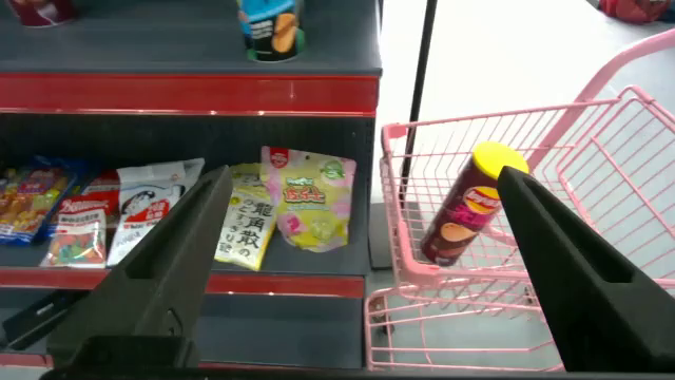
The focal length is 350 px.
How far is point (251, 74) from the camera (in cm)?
34.4
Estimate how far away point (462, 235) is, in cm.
48.7
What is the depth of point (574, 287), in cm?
7.9
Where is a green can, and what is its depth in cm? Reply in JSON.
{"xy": [272, 26], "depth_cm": 32.6}
